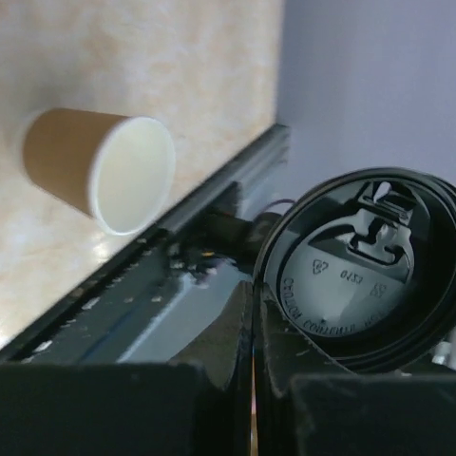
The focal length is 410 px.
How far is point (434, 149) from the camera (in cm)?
71.8
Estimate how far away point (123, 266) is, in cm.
47.9
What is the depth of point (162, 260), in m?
0.541
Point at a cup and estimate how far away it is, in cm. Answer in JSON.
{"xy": [98, 156], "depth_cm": 25.7}
